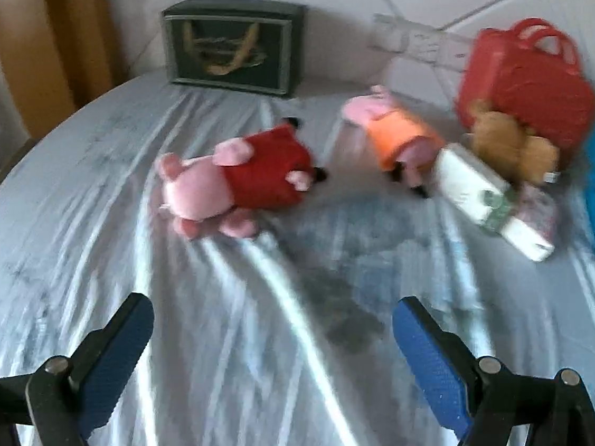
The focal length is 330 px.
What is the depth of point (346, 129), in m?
0.56
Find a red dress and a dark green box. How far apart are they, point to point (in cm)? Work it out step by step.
Red dress: at (258, 183), depth ≈ 36.9 cm
Dark green box: at (246, 45), depth ≈ 53.8 cm
Offset in the image plane ≈ 26.4 cm
Depth offset = 53.8 - 36.9 = 16.9 cm
Total distance = √(offset in the image plane² + depth offset²) = √(26.4² + 16.9²) = 31.3 cm
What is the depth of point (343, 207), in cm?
44.1
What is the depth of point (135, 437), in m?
0.23
